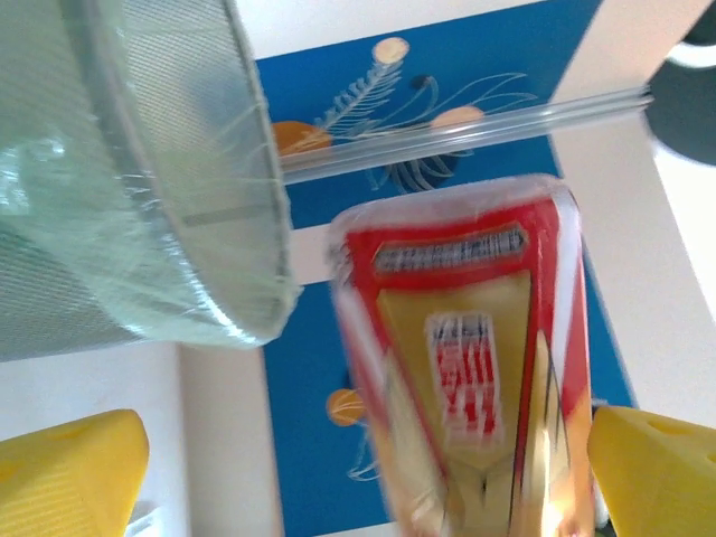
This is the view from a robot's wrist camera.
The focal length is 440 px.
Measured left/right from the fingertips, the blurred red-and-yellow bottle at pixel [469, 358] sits 22 mm right.
